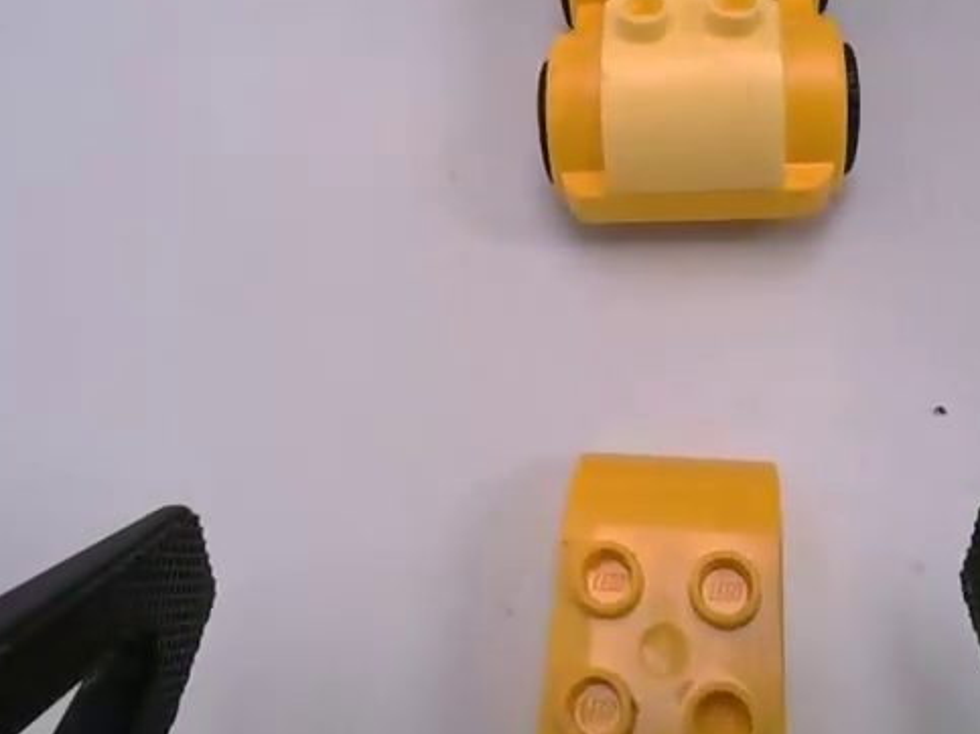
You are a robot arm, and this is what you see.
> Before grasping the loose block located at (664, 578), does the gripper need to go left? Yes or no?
No.
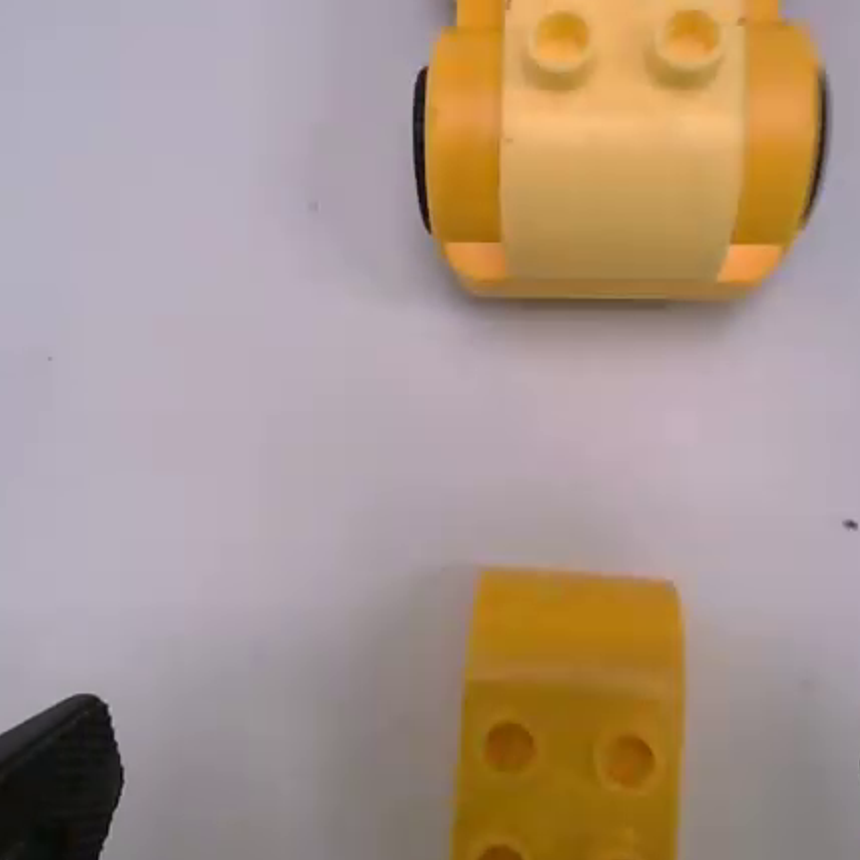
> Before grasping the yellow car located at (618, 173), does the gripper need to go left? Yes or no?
No.
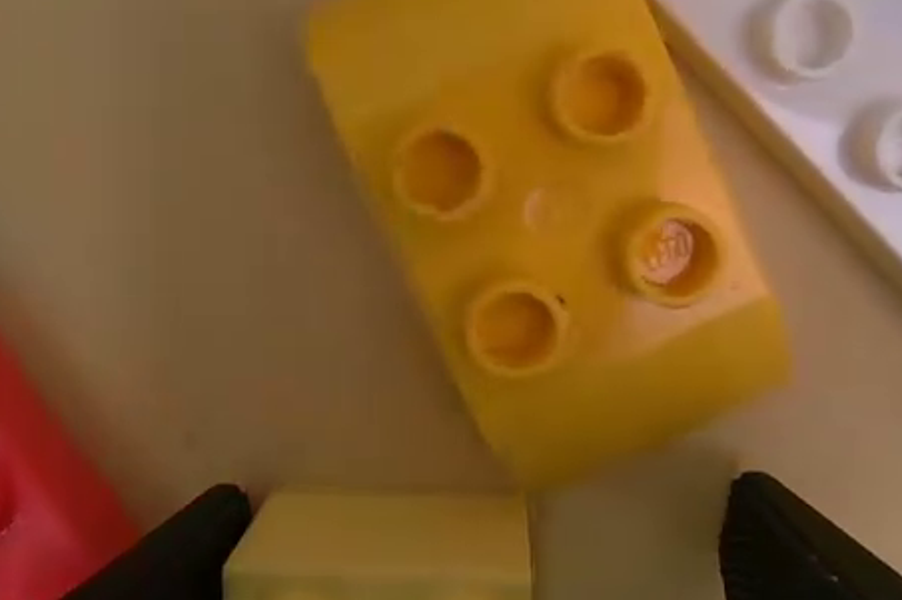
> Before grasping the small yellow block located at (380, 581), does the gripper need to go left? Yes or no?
Yes.
